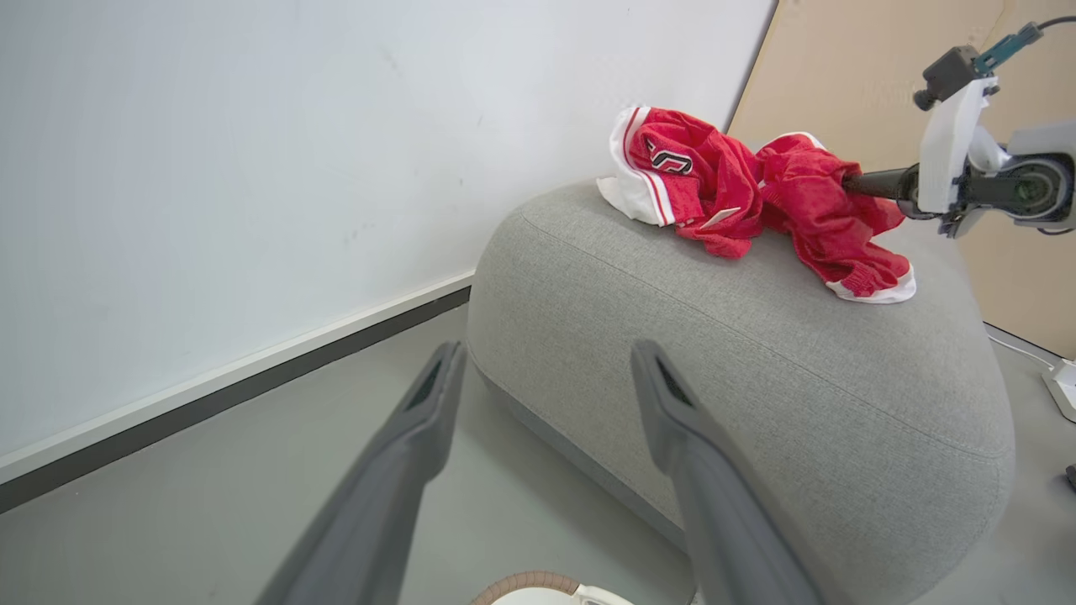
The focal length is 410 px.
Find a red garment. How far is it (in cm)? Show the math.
Location: (693, 181)
Endpoints: (609, 143), (877, 233)
Span in pixels = √((877 - 609)² + (233 - 143)²) = 283 px
True span ≈ 27.5 cm
Distance = focal length × true span / span in pixels = 410 × 27.5 / 283 = 39.8 cm
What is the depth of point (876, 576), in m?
0.330
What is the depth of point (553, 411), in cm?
50.0
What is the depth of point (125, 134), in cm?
35.4
